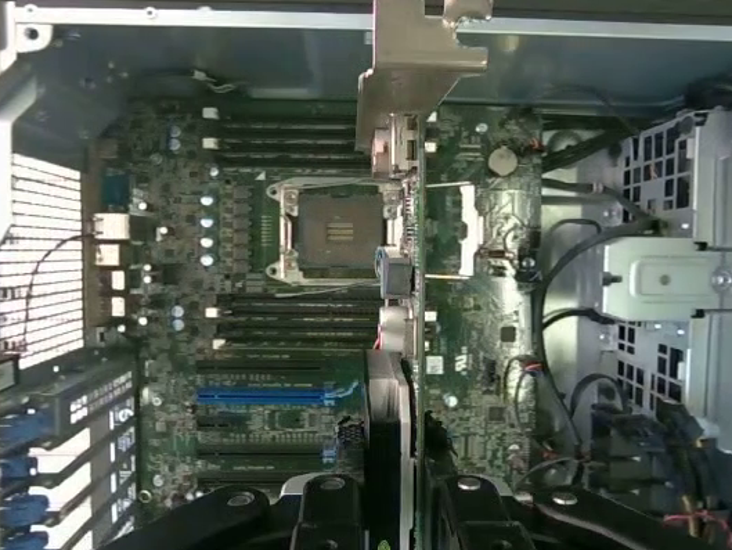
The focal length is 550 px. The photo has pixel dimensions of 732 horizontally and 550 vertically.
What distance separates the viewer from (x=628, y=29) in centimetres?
23.8

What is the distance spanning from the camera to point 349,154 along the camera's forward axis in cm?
38.1

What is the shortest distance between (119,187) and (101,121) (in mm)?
65

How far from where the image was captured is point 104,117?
1.052ft

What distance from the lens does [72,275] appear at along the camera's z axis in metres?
0.334

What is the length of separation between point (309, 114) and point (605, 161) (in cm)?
22.4

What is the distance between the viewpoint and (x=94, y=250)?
1.162 ft

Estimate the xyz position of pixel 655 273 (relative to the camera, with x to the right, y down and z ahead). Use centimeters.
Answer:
(16.7, -0.1, 31.1)

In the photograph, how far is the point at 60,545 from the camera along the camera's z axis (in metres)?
0.283

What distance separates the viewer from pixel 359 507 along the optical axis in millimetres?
98

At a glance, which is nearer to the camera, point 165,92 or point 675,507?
point 675,507

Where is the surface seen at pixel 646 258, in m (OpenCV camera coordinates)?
(0.161, -0.010, 0.311)

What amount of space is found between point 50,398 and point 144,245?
13.3 cm

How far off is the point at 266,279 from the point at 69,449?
15.8 centimetres

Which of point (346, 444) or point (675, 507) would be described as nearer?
point (346, 444)

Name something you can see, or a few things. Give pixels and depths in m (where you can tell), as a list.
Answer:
- CPU socket (331,229): 0.383 m
- motherboard (271,243): 0.384 m
- gpu (396,258)

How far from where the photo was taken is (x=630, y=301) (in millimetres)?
312

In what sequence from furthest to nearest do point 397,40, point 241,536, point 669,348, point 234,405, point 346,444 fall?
point 234,405, point 669,348, point 346,444, point 397,40, point 241,536
